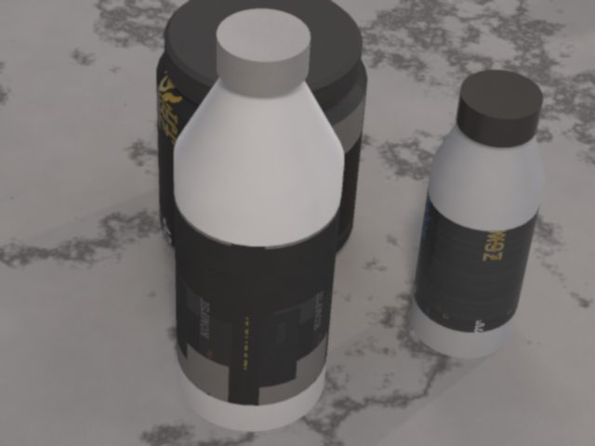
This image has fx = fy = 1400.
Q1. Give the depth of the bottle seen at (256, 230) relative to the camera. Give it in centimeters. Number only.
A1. 46.4

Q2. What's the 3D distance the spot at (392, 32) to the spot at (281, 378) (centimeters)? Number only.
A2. 28.0

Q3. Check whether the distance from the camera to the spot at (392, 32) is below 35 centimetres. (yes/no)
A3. No.

